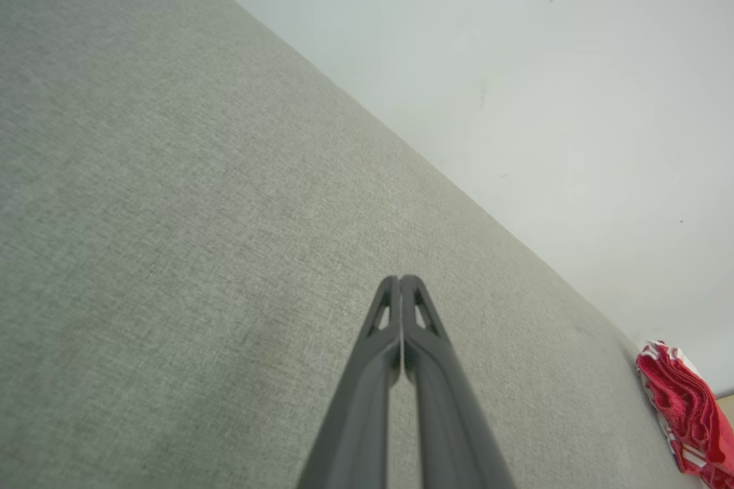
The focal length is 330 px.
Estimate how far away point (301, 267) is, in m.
0.169
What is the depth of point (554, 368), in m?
0.279
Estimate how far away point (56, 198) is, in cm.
11.6
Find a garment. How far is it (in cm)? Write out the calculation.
Location: (692, 413)
Edge pixels: (664, 432), (719, 407)
Size in pixels = √((719 - 664)² + (432 - 407)²) = 60 px
True size ≈ 6.9 cm
Distance = focal length · true size / size in pixels = 330 · 6.9 / 60 = 38.0 cm
